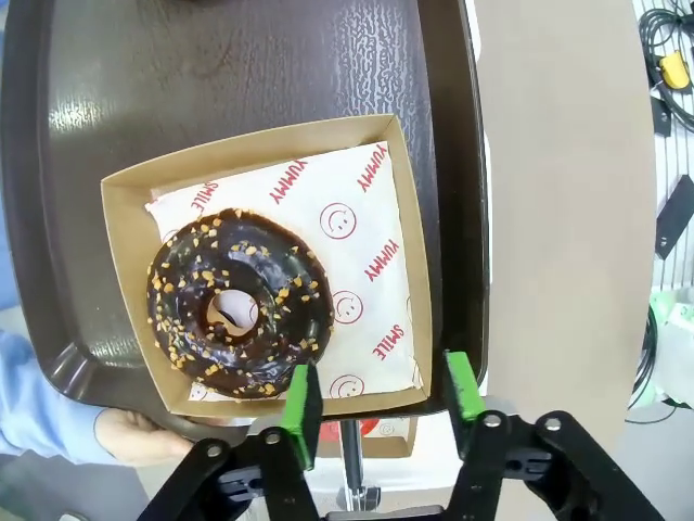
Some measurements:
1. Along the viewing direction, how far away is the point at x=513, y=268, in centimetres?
It's 41.1cm away.
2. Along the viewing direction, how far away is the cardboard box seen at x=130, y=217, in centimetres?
It's 17.9cm away.
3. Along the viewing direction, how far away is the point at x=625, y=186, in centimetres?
It's 37.8cm away.
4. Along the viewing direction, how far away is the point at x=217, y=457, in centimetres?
It's 9.2cm away.
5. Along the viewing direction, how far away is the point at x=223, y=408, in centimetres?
It's 17.8cm away.
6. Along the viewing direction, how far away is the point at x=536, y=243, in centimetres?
It's 40.3cm away.
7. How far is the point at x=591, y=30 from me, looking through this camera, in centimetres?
Depth: 33.8cm.
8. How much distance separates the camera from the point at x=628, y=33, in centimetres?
33.2cm, roughly.
